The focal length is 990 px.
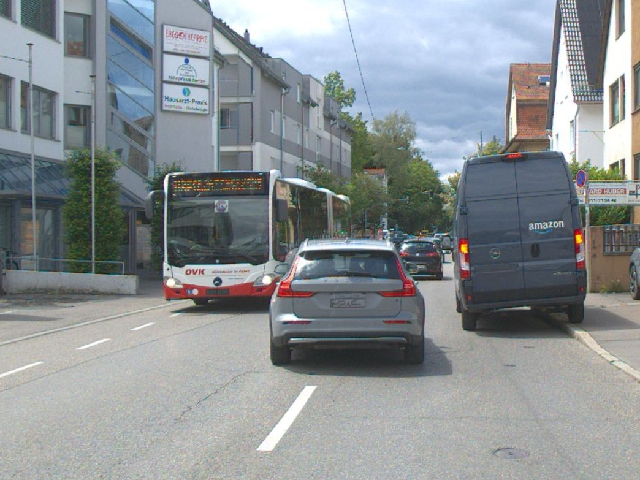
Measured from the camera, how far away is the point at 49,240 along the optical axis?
112 ft

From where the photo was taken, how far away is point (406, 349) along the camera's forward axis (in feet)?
38.4

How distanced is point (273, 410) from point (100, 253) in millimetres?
21032

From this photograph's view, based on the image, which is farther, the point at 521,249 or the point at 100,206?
the point at 100,206

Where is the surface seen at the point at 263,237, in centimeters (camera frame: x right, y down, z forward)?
(-123, -6, 2196)

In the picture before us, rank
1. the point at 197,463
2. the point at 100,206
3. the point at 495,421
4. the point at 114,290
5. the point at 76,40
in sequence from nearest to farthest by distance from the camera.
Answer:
the point at 197,463 < the point at 495,421 < the point at 114,290 < the point at 100,206 < the point at 76,40

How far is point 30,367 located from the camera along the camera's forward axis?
1285 cm

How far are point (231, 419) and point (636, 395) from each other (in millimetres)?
3988

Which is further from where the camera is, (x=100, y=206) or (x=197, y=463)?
(x=100, y=206)

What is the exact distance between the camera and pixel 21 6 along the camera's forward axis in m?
31.9

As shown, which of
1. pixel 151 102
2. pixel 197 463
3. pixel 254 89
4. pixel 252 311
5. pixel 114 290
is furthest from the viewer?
pixel 254 89

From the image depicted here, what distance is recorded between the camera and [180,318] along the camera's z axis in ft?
66.6

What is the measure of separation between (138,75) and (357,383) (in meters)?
34.5

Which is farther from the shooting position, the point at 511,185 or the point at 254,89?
the point at 254,89

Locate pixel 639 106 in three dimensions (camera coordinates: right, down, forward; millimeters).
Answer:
(10595, -4216, 32094)

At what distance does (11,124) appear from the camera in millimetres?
31718

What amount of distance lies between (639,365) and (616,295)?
34.4ft

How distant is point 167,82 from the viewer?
38.8 m

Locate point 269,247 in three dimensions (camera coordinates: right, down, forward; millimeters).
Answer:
(-1096, 155, 21873)

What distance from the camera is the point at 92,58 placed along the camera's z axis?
37643 mm

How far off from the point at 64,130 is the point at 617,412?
95.4ft

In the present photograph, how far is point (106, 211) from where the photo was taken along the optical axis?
28933mm

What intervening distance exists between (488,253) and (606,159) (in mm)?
23534
